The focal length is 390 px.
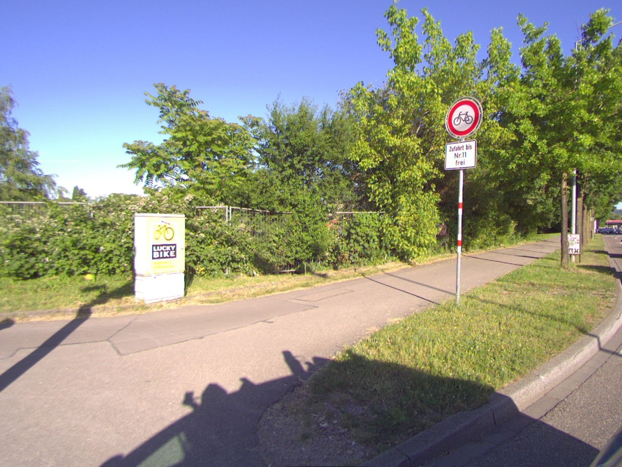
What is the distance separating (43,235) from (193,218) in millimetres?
3862

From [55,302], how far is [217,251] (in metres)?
4.15

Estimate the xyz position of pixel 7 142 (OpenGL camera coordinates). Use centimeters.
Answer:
(-2385, 690, -3144)

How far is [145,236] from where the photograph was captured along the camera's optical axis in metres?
6.49

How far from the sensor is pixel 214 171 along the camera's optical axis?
440 inches

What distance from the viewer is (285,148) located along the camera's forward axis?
438 inches

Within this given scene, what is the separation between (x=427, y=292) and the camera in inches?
323

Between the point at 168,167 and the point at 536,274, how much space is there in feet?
37.2

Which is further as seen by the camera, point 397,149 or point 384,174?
point 384,174

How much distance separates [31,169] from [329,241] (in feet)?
94.7

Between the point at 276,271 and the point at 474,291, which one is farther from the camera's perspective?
the point at 276,271

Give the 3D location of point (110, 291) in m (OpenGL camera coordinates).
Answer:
(-3.72, -1.03, -7.37)

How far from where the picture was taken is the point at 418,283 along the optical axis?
938 centimetres

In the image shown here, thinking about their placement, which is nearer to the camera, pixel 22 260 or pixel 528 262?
pixel 22 260

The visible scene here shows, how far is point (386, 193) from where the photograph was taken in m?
13.5

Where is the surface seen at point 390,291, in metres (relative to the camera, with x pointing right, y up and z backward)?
(1.74, -1.21, -8.28)

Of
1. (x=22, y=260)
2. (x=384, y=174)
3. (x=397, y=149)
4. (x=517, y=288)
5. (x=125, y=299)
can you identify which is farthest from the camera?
(x=384, y=174)

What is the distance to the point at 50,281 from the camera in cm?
904

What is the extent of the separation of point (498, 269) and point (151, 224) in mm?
10774

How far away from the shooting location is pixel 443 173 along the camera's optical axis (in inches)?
659

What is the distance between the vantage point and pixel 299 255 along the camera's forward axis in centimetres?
1212

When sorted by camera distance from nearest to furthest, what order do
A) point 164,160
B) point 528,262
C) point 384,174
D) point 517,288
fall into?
point 517,288
point 164,160
point 384,174
point 528,262

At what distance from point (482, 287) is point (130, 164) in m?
10.3
